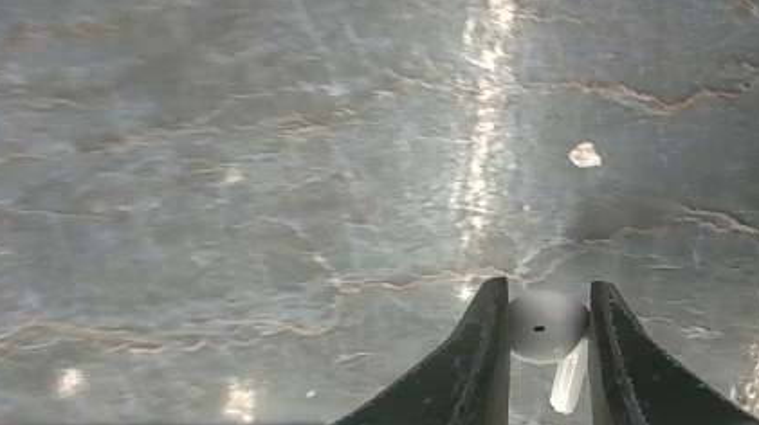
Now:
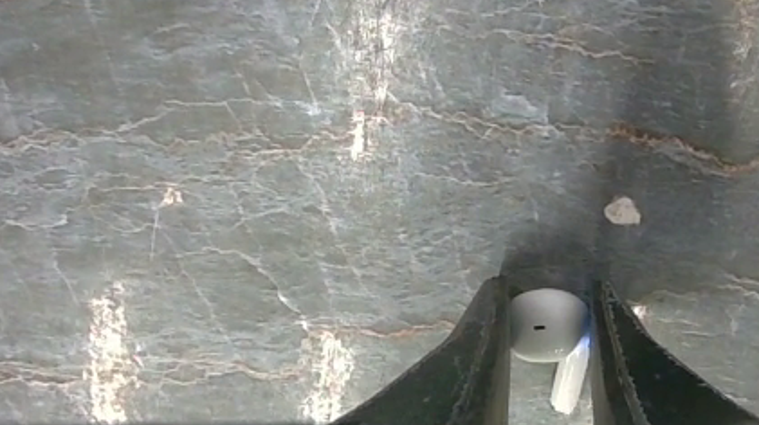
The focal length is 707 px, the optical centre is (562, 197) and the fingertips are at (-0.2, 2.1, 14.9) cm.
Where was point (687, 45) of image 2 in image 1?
[619, 4]
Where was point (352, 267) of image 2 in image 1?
[371, 225]
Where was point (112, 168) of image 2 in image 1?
[191, 155]
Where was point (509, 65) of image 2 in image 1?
[480, 37]
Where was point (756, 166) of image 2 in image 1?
[692, 103]
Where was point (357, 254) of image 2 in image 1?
[375, 213]
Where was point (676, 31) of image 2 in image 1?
out of view
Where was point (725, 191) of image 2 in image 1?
[669, 129]
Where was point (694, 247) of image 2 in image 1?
[650, 183]
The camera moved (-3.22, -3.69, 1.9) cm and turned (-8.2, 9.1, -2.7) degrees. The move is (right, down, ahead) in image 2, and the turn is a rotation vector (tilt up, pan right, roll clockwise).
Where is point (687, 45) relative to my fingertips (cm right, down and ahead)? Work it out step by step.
Match in image 1: (619, 4)
Lens distortion: small
Without the rotation = (619, 4) rotated by (8.2, -9.1, 2.7) degrees = (518, -109)
Disparity in x = 518 − 687 = -169 px
Pixels from centre = 518 − 562 = -44 px
Depth = (focal length × move right − pixels from centre × move ahead) ÷ disparity = (707 × (-3.22) − (-44) × 1.9) ÷ (-169) = (-2276.54 − (-83.6)) ÷ (-169) = -2192.94 ÷ (-169) = 13.0 cm
Right of the camera = (x − centre x) × depth ÷ focal length = (687 − 562) × 13.0 ÷ 707 = 2.3 cm
Down from the camera = (y − centre y) × depth ÷ focal length = (45 − 197) × 13.0 ÷ 707 = -2.8 cm
Offset = (right, down, depth) − fingertips = (2.3, -2.8, 13.0) − (-0.2, 2.1, 14.9) = (2.5, -4.9, -1.9) cm
Between the fingers? no
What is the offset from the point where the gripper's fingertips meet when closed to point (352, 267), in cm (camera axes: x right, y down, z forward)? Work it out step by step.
Match in image 1: (371, 225)
Lens distortion: small
Without the rotation = (371, 225) rotated by (8.2, -9.1, 2.7) degrees = (244, 110)
Disparity in y = 110 − 267 = -157 px
Pixels from centre = 110 − 197 = -87 px
Depth = (focal length × move down − pixels from centre × move ahead) ÷ disparity = (707 × (-3.69) − (-87) × 1.9) ÷ (-157) = (-2608.83 − (-165.3)) ÷ (-157) = -2443.53 ÷ (-157) = 15.6 cm
Right of the camera = (x − centre x) × depth ÷ focal length = (352 − 562) × 15.6 ÷ 707 = -4.6 cm
Down from the camera = (y − centre y) × depth ÷ focal length = (267 − 197) × 15.6 ÷ 707 = 1.5 cm
Offset = (right, down, depth) − fingertips = (-4.6, 1.5, 15.6) − (-0.2, 2.1, 14.9) = (-4.4, -0.6, 0.7) cm
Between the fingers? maybe
